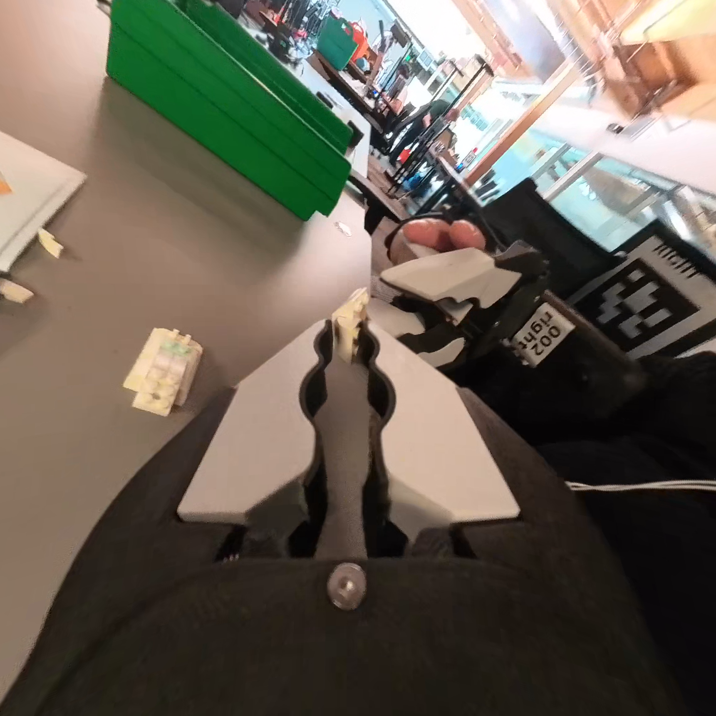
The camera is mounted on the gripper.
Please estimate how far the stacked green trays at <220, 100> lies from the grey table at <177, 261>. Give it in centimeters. approx. 24 cm
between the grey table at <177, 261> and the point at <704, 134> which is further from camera the point at <704, 134>
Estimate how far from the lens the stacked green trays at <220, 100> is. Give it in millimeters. approx. 374 mm
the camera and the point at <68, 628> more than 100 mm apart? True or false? false
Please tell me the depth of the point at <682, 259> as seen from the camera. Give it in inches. approx. 26 in
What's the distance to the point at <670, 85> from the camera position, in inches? approx. 187 in
